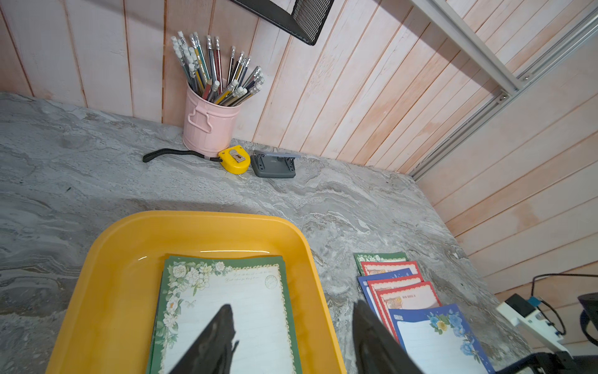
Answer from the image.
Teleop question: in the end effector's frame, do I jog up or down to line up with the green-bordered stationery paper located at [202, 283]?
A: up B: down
B
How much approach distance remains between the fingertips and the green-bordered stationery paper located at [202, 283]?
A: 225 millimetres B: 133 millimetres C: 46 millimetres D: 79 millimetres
B
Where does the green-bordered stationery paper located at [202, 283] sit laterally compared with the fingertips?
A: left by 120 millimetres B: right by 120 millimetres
A
